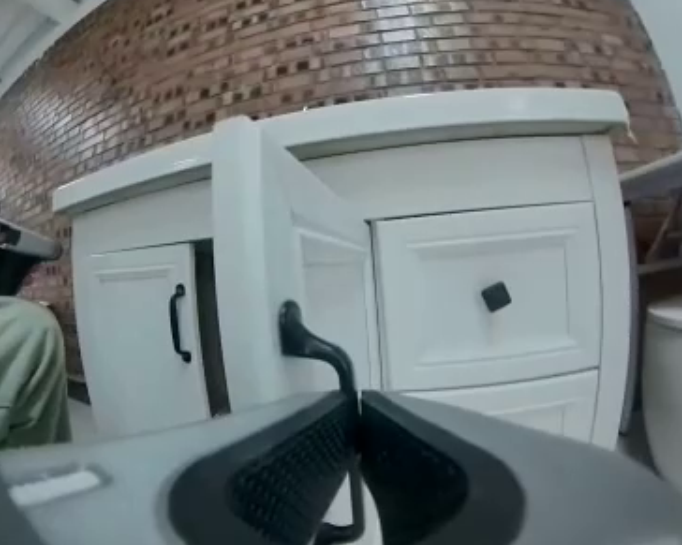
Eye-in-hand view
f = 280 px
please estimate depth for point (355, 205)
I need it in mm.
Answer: 356 mm
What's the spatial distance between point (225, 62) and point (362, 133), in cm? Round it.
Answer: 100 cm
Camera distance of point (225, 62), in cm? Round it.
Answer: 90 cm
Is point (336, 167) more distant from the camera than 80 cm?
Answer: No
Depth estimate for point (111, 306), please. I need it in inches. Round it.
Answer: 18 in
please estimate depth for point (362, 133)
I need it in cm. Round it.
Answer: 31 cm
